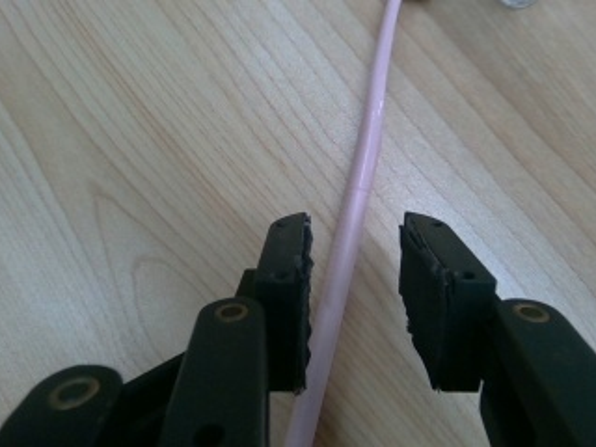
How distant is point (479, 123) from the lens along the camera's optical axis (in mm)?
134

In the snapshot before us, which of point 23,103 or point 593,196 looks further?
point 23,103

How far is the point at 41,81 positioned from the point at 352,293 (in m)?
0.14

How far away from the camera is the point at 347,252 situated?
0.13 meters

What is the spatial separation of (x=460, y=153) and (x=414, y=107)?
0.02 m

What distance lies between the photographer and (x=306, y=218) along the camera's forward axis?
0.321 ft

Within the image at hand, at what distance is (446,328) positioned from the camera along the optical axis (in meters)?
0.07

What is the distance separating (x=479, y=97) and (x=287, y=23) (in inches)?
2.87

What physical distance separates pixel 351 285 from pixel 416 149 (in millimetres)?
51

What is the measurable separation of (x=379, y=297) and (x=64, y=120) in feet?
0.42

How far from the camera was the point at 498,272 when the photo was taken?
0.418 feet

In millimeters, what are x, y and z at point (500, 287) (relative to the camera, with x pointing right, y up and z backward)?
(65, -21, -127)

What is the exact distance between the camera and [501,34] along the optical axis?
138 mm

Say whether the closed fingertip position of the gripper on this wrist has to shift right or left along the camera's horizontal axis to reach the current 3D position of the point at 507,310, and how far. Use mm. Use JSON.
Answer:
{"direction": "right", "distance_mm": 21}

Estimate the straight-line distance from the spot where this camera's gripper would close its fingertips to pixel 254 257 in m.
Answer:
0.04

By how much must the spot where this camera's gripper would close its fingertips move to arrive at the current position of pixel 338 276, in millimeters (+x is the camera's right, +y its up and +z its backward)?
(-2, -11, -21)

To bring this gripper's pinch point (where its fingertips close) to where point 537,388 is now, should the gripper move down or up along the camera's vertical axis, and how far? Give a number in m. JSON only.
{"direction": "down", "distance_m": 0.016}

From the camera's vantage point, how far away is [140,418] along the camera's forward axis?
6.3 cm

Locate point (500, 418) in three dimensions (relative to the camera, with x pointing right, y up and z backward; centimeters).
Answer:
(3.5, -3.3, -6.7)

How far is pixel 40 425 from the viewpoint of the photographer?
52 mm

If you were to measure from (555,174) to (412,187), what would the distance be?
0.05 meters

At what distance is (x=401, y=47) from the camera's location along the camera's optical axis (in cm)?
14.1

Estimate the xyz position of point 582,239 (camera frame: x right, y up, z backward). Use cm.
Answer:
(9.3, -0.5, -12.6)
